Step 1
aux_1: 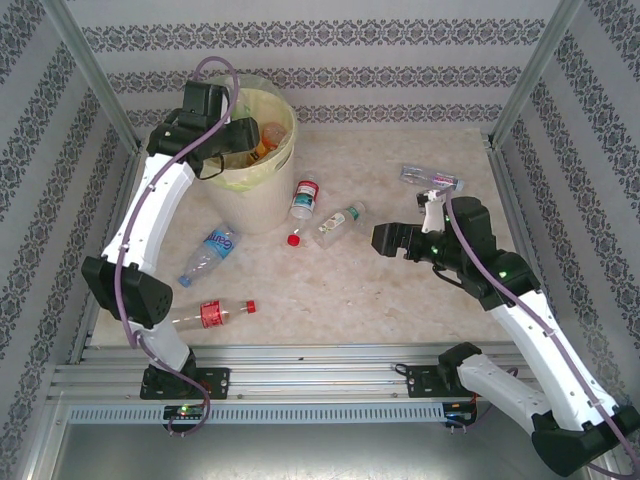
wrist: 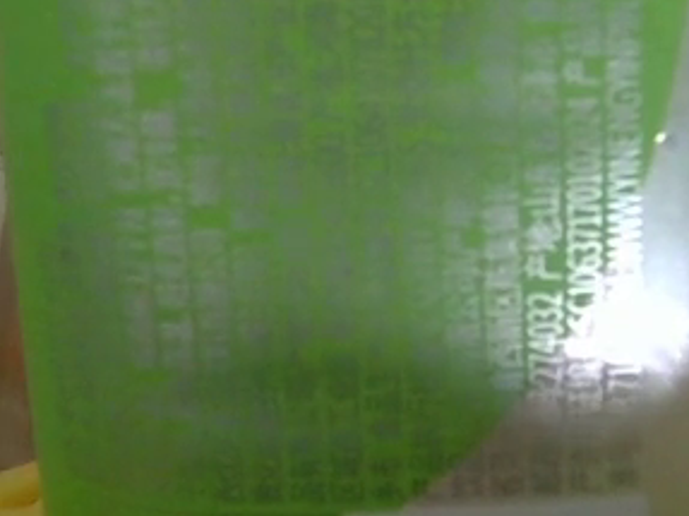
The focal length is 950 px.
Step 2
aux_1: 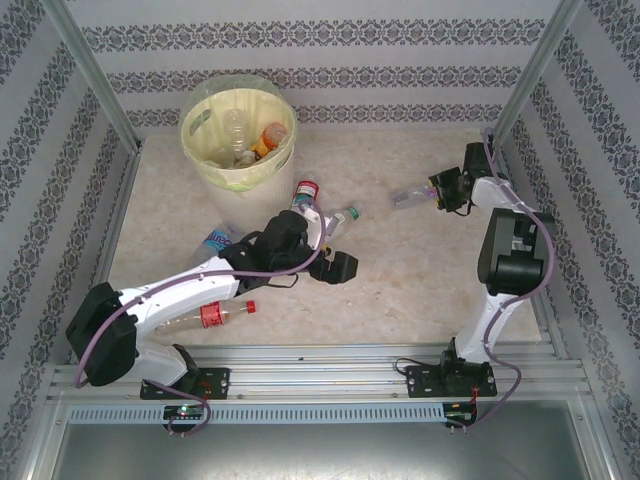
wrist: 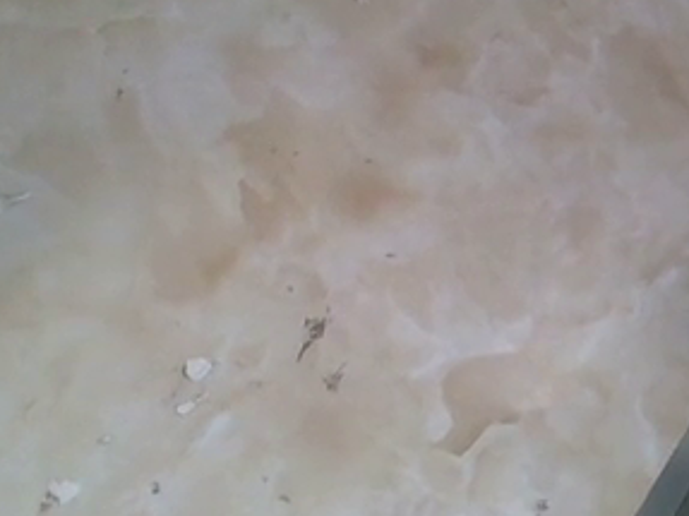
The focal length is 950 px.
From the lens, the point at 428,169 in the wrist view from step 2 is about 0.34 meters away.
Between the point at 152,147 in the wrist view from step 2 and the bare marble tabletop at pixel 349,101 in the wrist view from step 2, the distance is 0.07 meters.
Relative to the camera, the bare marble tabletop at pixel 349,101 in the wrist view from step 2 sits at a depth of 0.33 meters.
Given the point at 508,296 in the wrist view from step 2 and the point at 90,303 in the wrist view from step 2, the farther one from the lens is the point at 508,296 in the wrist view from step 2.
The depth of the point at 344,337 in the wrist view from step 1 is 0.05 meters.
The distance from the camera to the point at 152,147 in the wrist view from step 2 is 0.29 meters.
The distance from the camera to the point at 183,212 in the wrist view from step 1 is 0.05 meters.
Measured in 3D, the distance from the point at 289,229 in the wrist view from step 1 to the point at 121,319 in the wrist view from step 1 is 0.01 meters.
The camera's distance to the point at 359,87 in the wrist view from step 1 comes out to 0.05 meters.
